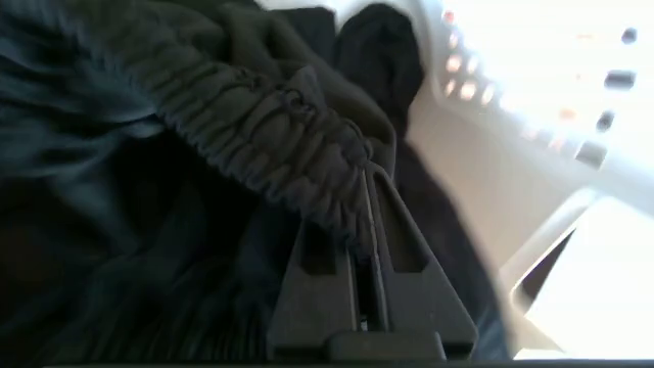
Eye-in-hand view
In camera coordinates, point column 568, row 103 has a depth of 31.9 cm.
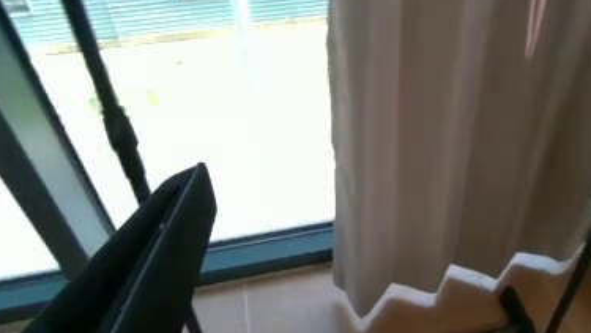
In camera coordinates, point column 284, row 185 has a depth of 133.7 cm.
